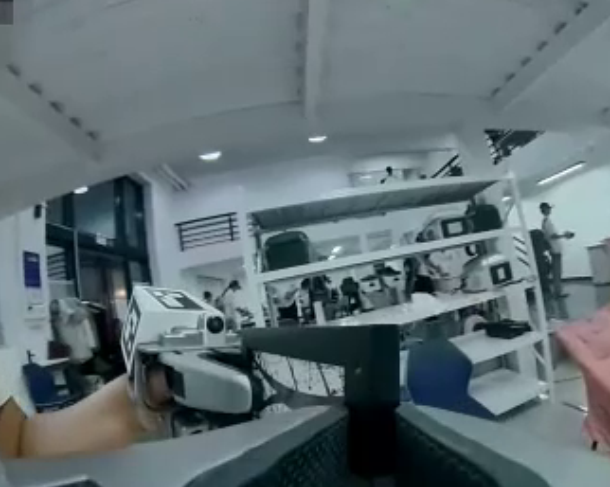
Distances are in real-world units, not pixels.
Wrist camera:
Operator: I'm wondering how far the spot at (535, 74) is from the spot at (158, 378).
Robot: Estimated: 3229 mm.
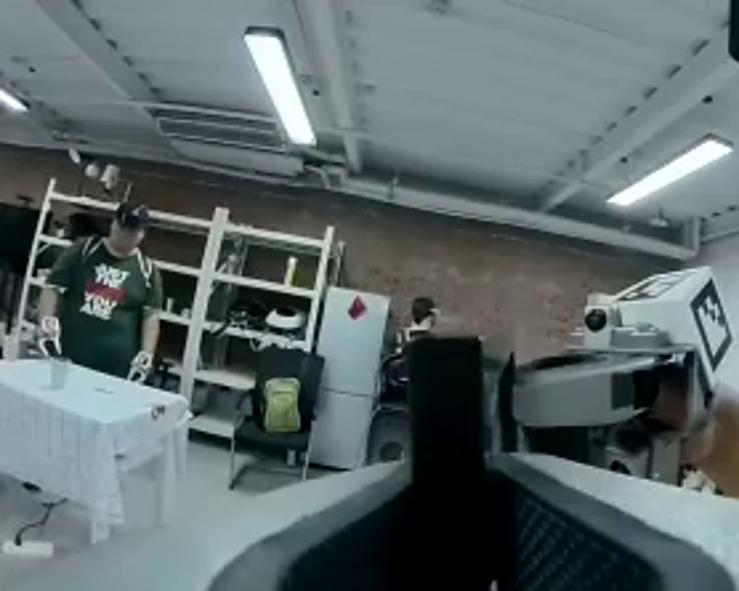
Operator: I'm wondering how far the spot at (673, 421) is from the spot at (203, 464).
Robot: Estimated: 3524 mm.
